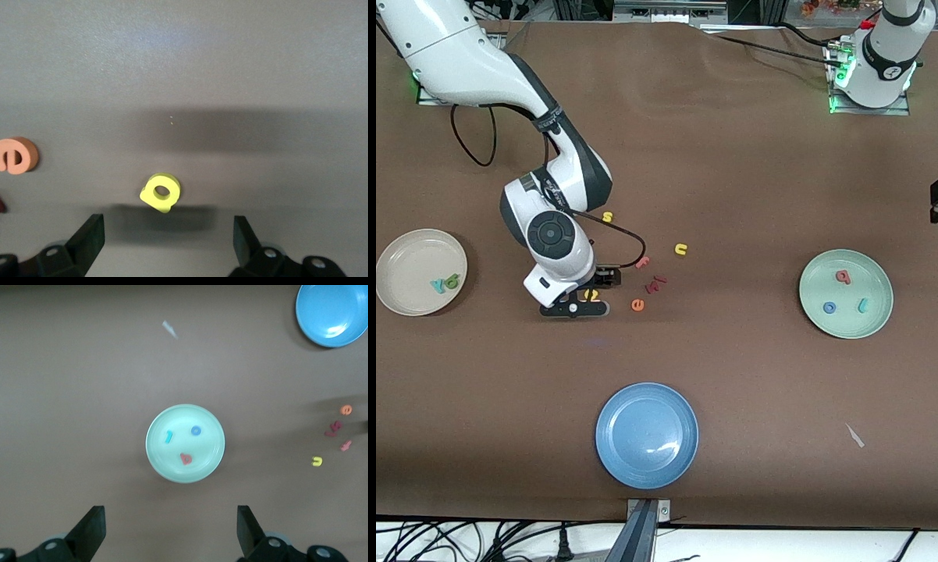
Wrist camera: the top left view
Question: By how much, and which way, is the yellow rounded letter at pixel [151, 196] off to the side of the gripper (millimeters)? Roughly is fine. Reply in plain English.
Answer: In the left-right direction, the yellow rounded letter at pixel [151, 196] is displaced from the claw by 13 mm left.

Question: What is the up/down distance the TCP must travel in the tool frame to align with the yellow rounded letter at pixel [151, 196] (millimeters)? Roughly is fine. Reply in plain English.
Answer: For the arm to point straight at the yellow rounded letter at pixel [151, 196], its up/down shift in the gripper's own frame is 21 mm up.

